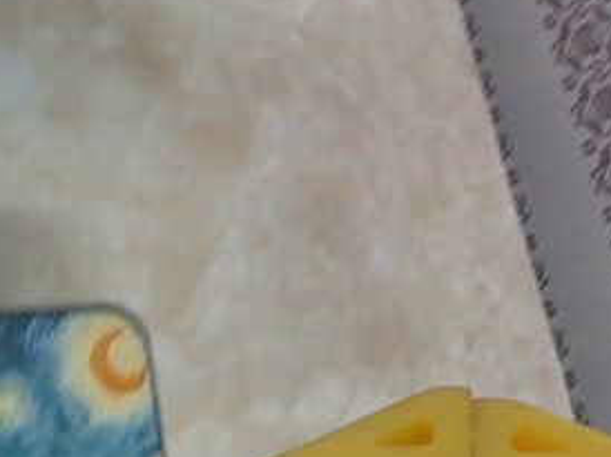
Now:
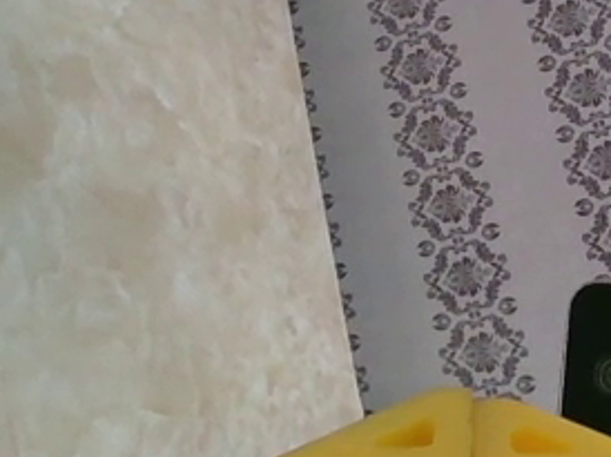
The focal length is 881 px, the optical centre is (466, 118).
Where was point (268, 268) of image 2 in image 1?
[458, 239]
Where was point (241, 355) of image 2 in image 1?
[439, 317]
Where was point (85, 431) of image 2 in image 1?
[306, 381]
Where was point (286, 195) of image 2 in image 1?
[470, 171]
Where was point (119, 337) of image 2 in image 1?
[328, 301]
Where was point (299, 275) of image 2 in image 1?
[489, 244]
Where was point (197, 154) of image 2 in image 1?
[383, 139]
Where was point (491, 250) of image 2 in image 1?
out of view
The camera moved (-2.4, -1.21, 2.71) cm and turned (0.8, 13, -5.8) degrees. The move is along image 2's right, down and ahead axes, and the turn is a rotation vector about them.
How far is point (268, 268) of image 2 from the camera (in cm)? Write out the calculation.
Same point in image 1: (458, 239)
Lens distortion: small
With the camera's turn undone = (458, 239) rotated by (-0.8, -13, 5.8) degrees = (241, 244)
Parallax in x = 241 - 268 = -27 px
Pixels from centre = 241 - 466 = -225 px
Depth = (focal length · move right - pixels from centre · move ahead) / parallax = (881 · (-2.4) - (-225) · 2.71) / (-27) = (-2114.4 - (-609.75)) / (-27) = -1504.65 / (-27) = 55.7 cm
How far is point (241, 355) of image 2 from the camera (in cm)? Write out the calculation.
Same point in image 1: (439, 317)
Lens distortion: small
With the camera's turn undone = (439, 317) rotated by (-0.8, -13, 5.8) degrees = (212, 323)
Parallax in y = 323 - 355 = -32 px
Pixels from centre = 323 - 118 = 205 px
Depth = (focal length · move down - pixels from centre · move ahead) / parallax = (881 · (-1.21) - 205 · 2.71) / (-32) = (-1066.01 - 555.55) / (-32) = -1621.56 / (-32) = 50.7 cm
